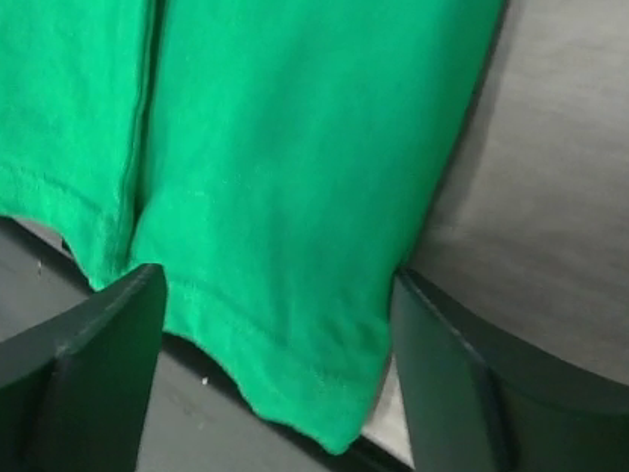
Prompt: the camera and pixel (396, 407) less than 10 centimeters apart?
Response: no

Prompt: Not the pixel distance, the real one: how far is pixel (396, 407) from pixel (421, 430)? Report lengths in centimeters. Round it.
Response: 4 centimeters

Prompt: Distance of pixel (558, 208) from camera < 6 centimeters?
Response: no

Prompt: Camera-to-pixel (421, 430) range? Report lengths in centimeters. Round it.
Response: 12 centimeters

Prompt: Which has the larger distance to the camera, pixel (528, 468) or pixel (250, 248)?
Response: pixel (250, 248)

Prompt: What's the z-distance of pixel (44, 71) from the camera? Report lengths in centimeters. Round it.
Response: 22 centimeters

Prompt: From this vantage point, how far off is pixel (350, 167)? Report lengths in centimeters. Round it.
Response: 15 centimeters

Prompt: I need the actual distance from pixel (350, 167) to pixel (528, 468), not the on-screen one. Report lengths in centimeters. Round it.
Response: 10 centimeters

